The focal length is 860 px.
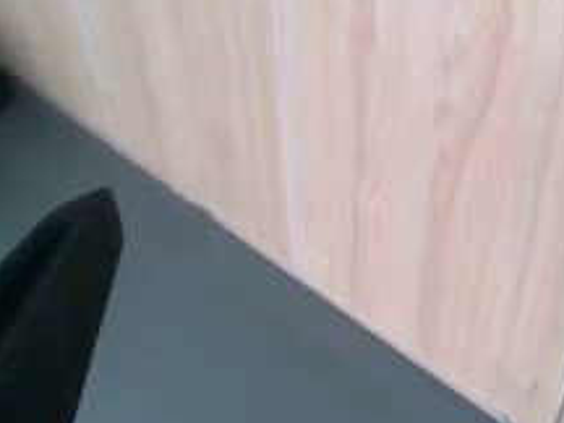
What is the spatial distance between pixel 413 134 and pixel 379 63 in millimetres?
80

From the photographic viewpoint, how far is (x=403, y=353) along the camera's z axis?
1.201 meters

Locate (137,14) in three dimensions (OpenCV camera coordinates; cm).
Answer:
(-17.5, -24.2, 112.8)

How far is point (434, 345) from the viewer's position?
3.515 feet

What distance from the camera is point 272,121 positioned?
1045 millimetres

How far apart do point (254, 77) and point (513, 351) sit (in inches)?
17.00

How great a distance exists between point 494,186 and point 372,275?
275mm

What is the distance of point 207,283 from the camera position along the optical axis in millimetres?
1292

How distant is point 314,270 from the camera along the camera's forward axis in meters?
1.167

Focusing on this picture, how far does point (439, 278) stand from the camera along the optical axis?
987mm

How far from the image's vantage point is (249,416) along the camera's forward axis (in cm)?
115.3

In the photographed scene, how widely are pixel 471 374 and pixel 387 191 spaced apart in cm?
26.4

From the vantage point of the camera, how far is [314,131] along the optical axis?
0.999 metres

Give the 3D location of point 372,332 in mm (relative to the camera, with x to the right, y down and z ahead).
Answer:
(132, 176, 1220)

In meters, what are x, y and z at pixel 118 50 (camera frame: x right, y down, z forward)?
(-0.213, -0.211, 1.211)

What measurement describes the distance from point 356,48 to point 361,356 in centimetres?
48.9

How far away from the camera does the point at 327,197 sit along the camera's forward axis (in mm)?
1052
